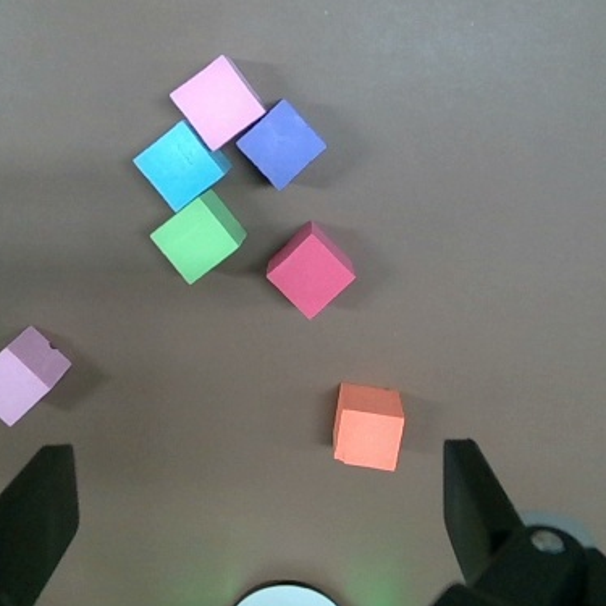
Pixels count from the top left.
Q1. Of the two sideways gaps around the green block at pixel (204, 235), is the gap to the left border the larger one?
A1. No.

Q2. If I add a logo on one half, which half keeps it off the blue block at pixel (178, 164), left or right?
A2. Right.

